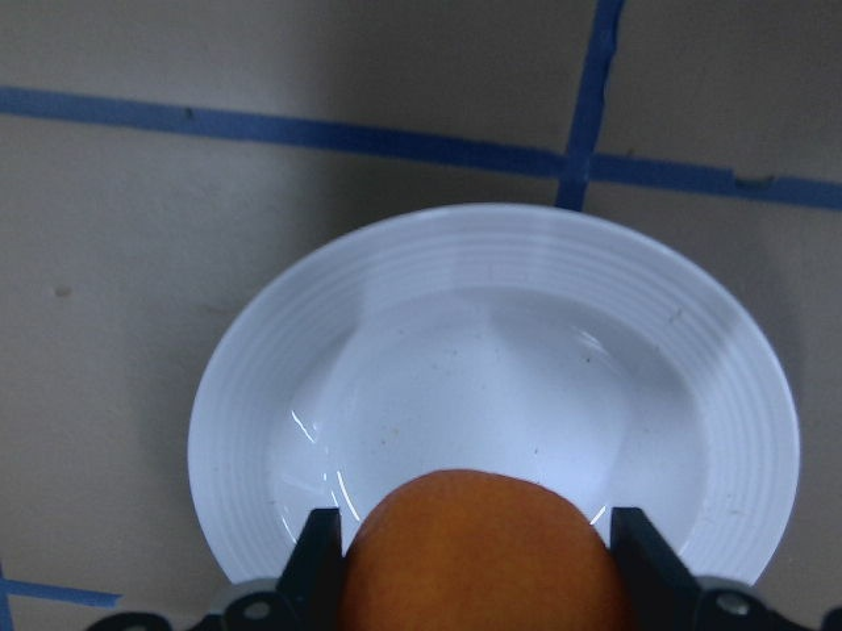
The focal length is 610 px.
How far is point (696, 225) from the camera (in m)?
0.221
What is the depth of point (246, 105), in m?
0.213
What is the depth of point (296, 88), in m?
0.210
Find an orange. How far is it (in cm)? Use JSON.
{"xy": [463, 551], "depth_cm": 13.0}
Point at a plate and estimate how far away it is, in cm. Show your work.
Position in the image: (540, 345)
Endpoints: (198, 391), (790, 393)
Span in the image = √((790 − 198)² + (393 − 391)²) = 592 px
Real span ≈ 20.3 cm
Distance from the camera = focal length × real span / span in the image = 610 × 20.3 / 592 = 20.9 cm
